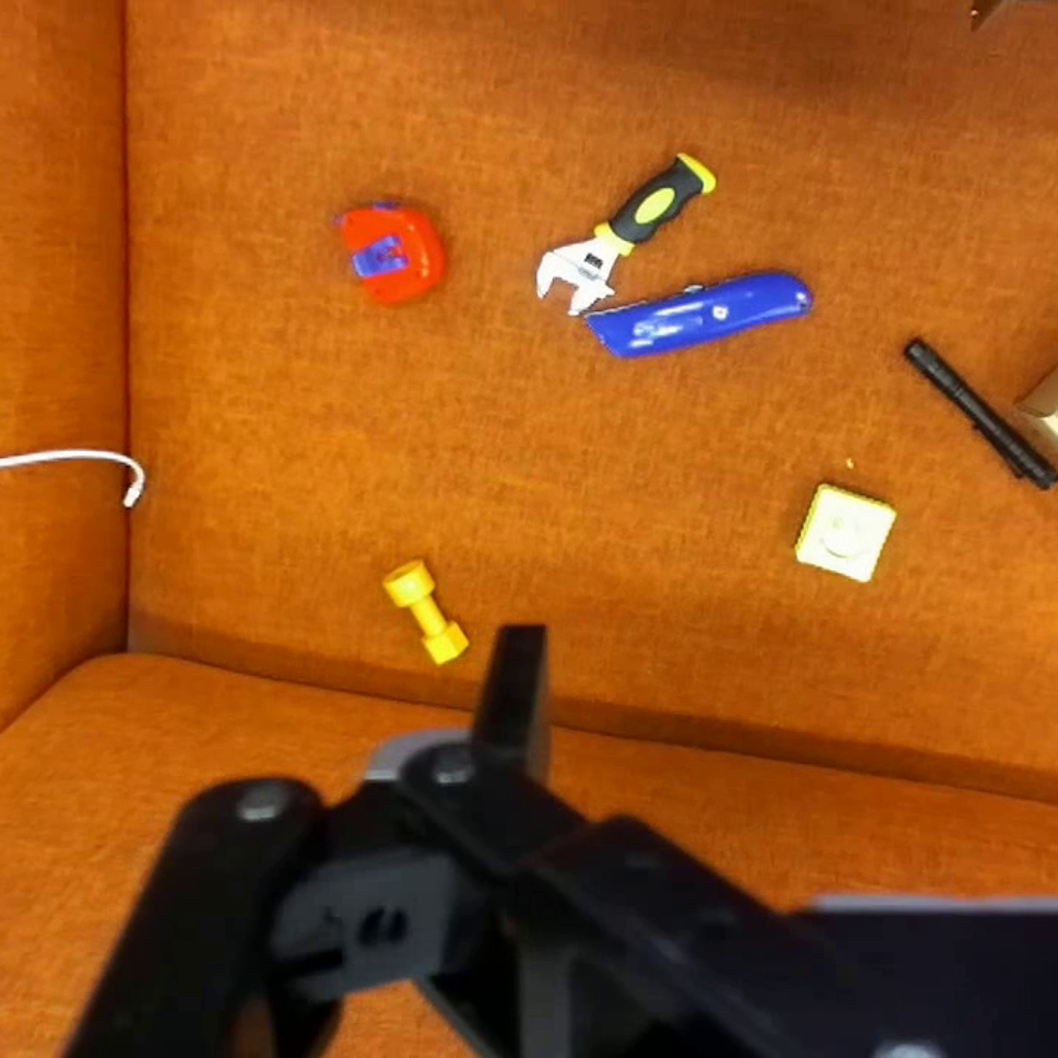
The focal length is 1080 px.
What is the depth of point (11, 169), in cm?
62.0
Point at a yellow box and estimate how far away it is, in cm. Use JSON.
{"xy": [847, 532], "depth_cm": 71.3}
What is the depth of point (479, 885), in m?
0.102
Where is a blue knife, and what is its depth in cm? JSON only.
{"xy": [700, 312], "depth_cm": 67.8}
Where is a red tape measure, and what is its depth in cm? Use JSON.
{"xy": [394, 254], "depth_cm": 66.8}
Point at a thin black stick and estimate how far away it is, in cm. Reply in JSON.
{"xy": [979, 412], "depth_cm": 68.2}
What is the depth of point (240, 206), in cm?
69.8
